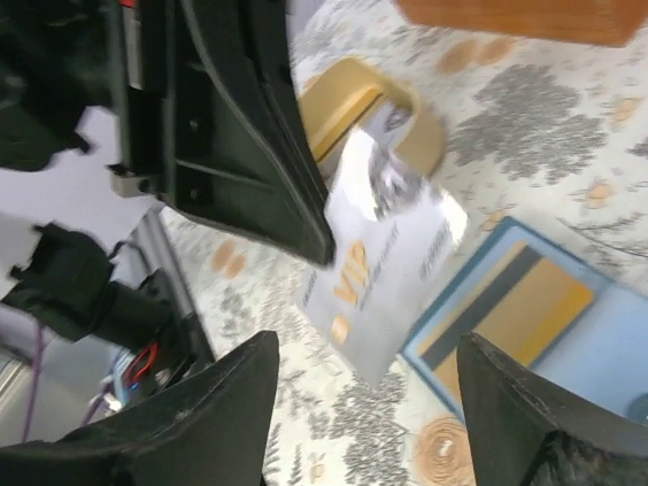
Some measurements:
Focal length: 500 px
Input: Tell me: right or left, which direction moves the gripper toward the blue card holder seen at (631,356)?
Output: right
Input: If the white VIP card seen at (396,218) were slid to the blue card holder seen at (631,356), which way would it move in the image, down or up?
Output: down
Input: From the viewpoint of the camera, is the white VIP card to the right or left of the blue card holder seen at (631,356)?
Output: left
